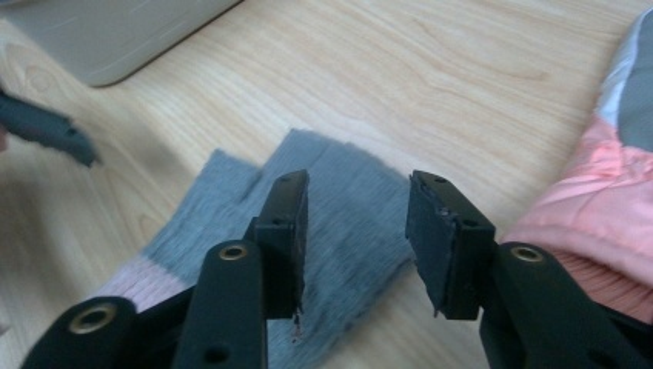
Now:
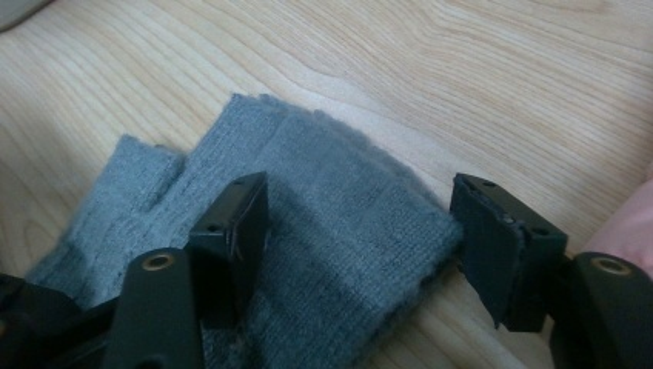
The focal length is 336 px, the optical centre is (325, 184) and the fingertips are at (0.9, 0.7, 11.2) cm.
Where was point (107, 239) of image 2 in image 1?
[213, 218]
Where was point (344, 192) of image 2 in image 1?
[372, 191]
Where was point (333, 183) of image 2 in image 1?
[365, 186]
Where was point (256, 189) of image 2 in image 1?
[303, 186]
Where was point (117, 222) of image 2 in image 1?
[220, 208]
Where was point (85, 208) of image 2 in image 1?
[191, 197]
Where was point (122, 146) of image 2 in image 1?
[215, 157]
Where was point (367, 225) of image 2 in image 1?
[383, 213]
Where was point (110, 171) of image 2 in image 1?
[208, 173]
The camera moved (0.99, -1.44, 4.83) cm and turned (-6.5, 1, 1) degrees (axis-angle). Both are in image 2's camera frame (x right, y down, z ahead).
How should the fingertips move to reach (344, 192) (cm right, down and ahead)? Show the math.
In image 1: (372, 191)
Lens distortion: small
Corrected for the turn = (372, 191) rotated by (6.5, -1, -1) degrees = (366, 152)
Shift in y = 152 − 192 = -40 px
Pixels from centre = 152 − 184 = -32 px
Depth = (focal length × move down − pixels from centre × move ahead) ÷ shift = (336 × (-1.44) − (-32) × 4.83) ÷ (-40) = (-483.84 − (-154.56)) ÷ (-40) = -329.28 ÷ (-40) = 8.2 cm
Right of the camera = (x − centre x) × depth ÷ focal length = (344 − 325) × 8.2 ÷ 336 = 0.5 cm
Down from the camera = (y − centre y) × depth ÷ focal length = (192 − 184) × 8.2 ÷ 336 = 0.2 cm
Offset = (right, down, depth) − fingertips = (0.5, 0.2, 8.2) − (0.9, 0.7, 11.2) = (-0.4, -0.5, -3.0) cm
Between the fingers? maybe
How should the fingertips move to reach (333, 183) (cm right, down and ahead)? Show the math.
In image 1: (365, 186)
Lens distortion: small
Corrected for the turn = (365, 186) rotated by (6.5, -1, -1) degrees = (359, 147)
Shift in y = 147 − 183 = -36 px
Pixels from centre = 147 − 184 = -37 px
Depth = (focal length × move down − pixels from centre × move ahead) ÷ shift = (336 × (-1.44) − (-37) × 4.83) ÷ (-36) = (-483.84 − (-178.71)) ÷ (-36) = -305.13 ÷ (-36) = 8.5 cm
Right of the camera = (x − centre x) × depth ÷ focal length = (333 − 325) × 8.5 ÷ 336 = 0.2 cm
Down from the camera = (y − centre y) × depth ÷ focal length = (183 − 184) × 8.5 ÷ 336 = 0.0 cm
Offset = (right, down, depth) − fingertips = (0.2, 0.0, 8.5) − (0.9, 0.7, 11.2) = (-0.7, -0.7, -2.7) cm
Between the fingers? maybe
